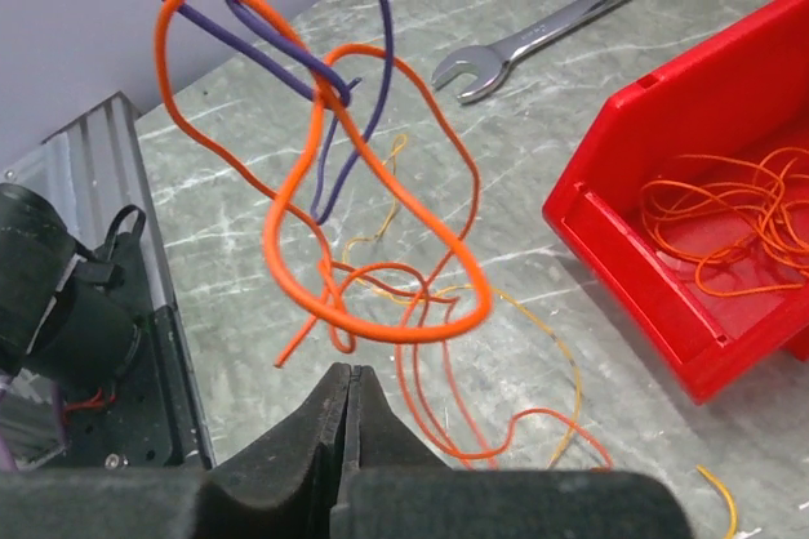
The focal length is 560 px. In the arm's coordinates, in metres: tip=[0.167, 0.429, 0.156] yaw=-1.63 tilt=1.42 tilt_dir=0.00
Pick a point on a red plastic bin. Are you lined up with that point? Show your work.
Red plastic bin: pixel (794, 78)
Going straight down, the gripper lands at: (468, 493)
Error right in the picture ≈ 0.180 m
Error up in the picture ≈ 0.170 m
Picture right, in the arm's axes = (cos(yaw), sin(yaw)) = (cos(-1.63), sin(-1.63)) = (-0.059, -0.998)
Picture up, in the arm's axes = (-sin(yaw), cos(yaw)) = (0.998, -0.059)
Move = error right × picture right + error up × picture up = 0.180 × (-0.059, -0.998) + 0.170 × (0.998, -0.059) = (0.159, -0.190) m
Goal = tip + move = (0.167, 0.429) + (0.159, -0.190) = (0.326, 0.239) m
Distance to move = √(0.159² + (-0.190)²) = 0.248 m
Lined up (within 0.02 m)? 0.248 ≥ 0.02, so no
